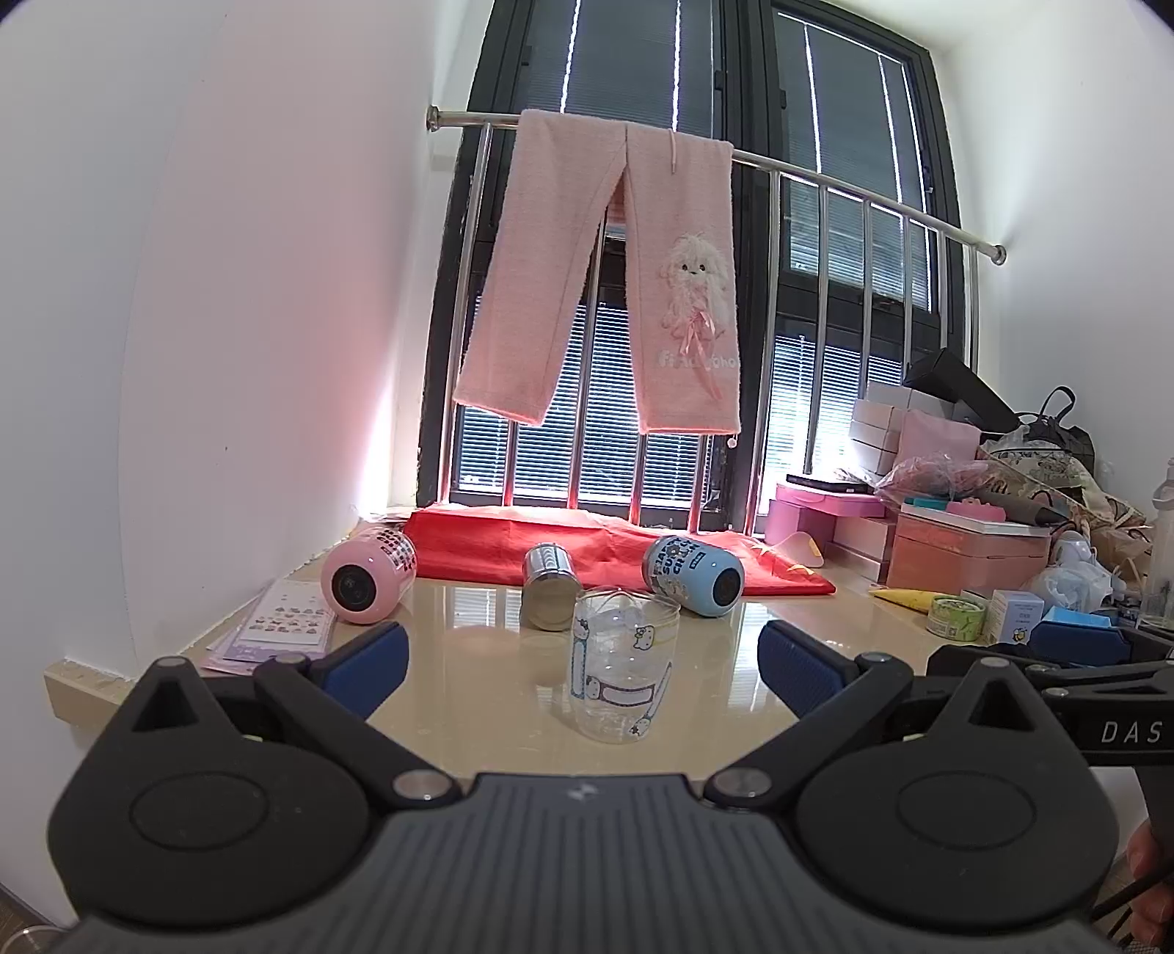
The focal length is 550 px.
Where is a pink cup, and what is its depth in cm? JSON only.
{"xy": [368, 571], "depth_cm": 48.0}
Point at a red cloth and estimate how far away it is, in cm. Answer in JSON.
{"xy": [470, 544], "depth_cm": 80.5}
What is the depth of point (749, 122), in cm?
115.3
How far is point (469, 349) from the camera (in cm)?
102.7
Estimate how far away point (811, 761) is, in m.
0.064
